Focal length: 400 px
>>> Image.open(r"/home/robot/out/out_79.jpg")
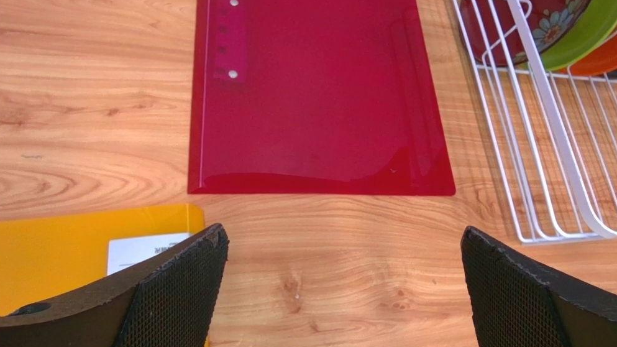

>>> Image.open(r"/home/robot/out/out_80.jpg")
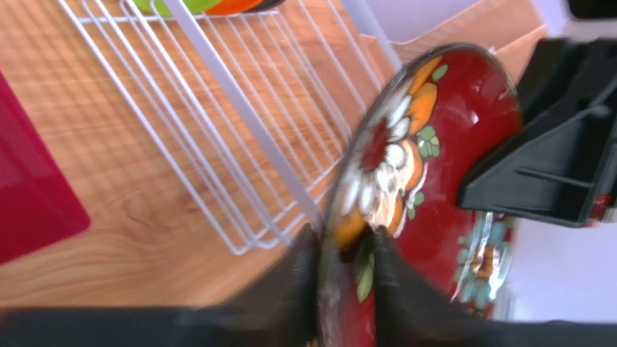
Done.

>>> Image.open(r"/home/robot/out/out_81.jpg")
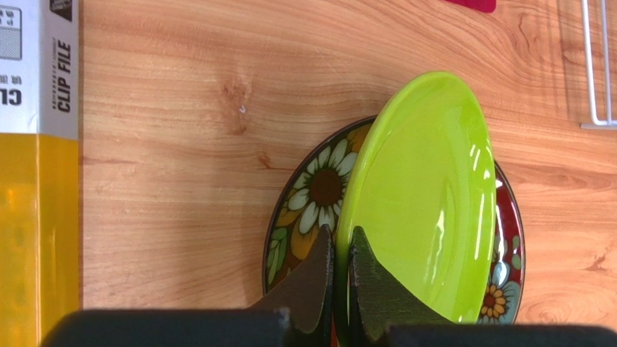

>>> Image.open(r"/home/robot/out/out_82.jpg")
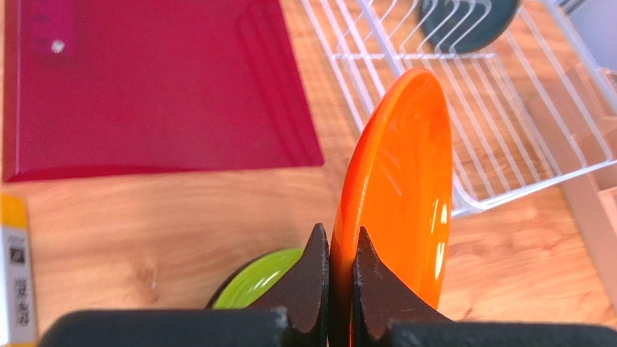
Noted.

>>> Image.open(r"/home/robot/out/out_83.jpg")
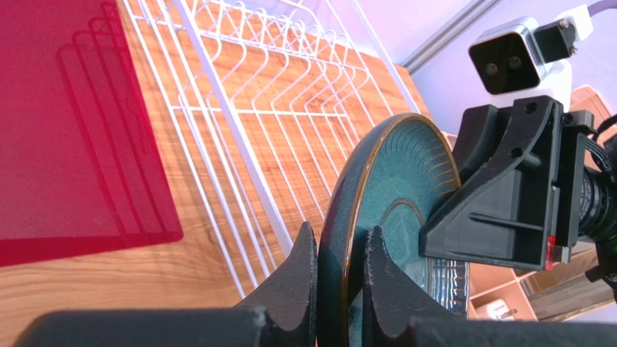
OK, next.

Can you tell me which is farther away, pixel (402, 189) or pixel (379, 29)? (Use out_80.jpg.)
pixel (379, 29)
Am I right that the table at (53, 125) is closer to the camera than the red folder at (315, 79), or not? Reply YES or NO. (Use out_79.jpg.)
YES
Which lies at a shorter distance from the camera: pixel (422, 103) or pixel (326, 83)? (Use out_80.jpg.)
pixel (422, 103)
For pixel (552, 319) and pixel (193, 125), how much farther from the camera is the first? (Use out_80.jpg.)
0.417 metres
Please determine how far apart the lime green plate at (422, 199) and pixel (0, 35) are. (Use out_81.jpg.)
0.174 metres
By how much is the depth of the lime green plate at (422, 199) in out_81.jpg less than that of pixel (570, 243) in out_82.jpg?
0.288 metres
